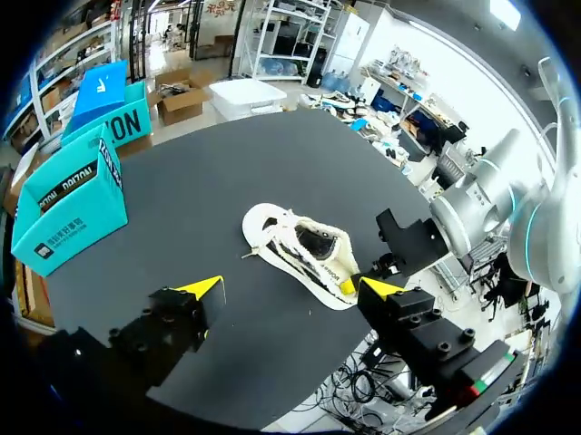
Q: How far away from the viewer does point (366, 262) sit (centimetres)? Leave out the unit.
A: 39.1
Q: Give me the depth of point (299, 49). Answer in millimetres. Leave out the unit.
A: 2530
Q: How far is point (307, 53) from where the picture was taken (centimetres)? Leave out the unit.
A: 262.8
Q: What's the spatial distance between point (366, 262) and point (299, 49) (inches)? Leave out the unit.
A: 147.8
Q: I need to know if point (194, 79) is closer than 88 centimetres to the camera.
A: Nope
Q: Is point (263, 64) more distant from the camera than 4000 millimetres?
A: Nope
